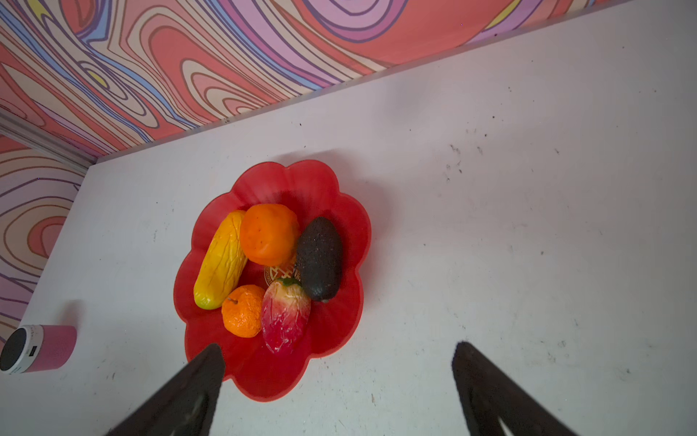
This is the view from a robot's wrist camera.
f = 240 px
The dark oval fruit is approximately 5.1 cm in width.
Taking depth into account, the smaller orange @ 240,309 and the dark oval fruit @ 320,250 are 11.3 cm apart.
Judging from the image, the dark oval fruit is about 8.7 cm long.
The red scalloped fruit bowl has a width of 25.1 cm.
